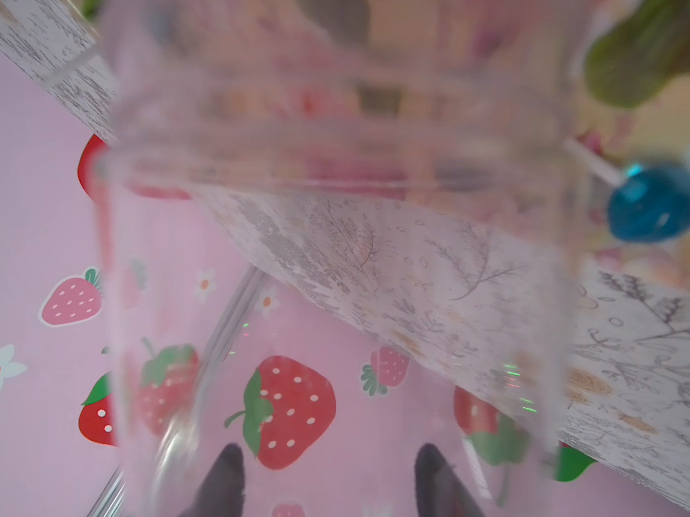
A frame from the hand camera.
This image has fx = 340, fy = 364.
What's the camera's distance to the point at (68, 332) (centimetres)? Approximately 41.2 cm
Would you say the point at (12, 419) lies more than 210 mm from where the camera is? Yes
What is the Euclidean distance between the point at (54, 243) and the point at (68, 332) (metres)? Approximately 0.112 m
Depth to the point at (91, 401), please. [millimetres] Approximately 458 mm
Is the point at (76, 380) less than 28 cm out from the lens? No
